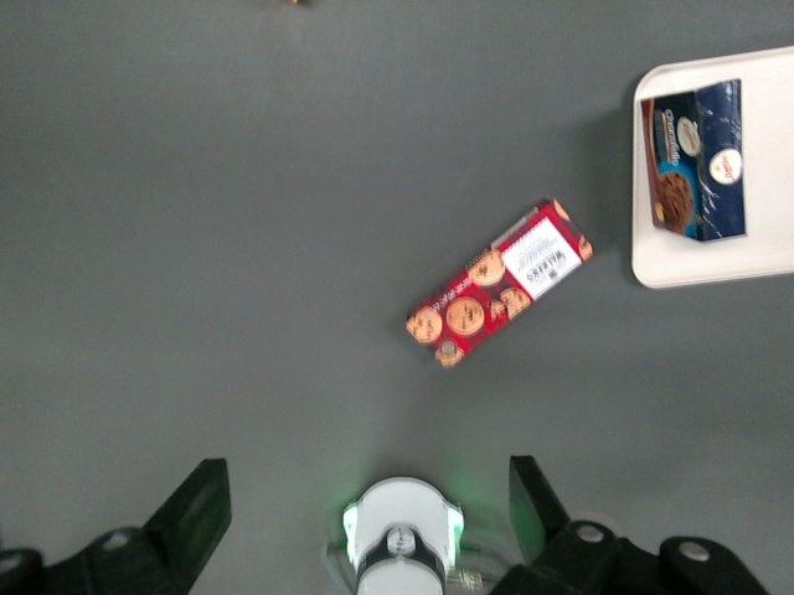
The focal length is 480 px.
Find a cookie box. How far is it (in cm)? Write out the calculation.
Position in the image: (544, 247)
Edges: (423, 344), (572, 224)
Apparent size = √((572 - 423)² + (344 - 224)²) = 191 px
Physical size ≈ 22.5 cm
Depth = focal length × physical size / apparent size = 480 × 22.5 / 191 = 56.5 cm
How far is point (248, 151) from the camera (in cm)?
56.8
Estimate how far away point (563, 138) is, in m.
0.552
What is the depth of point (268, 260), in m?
0.608
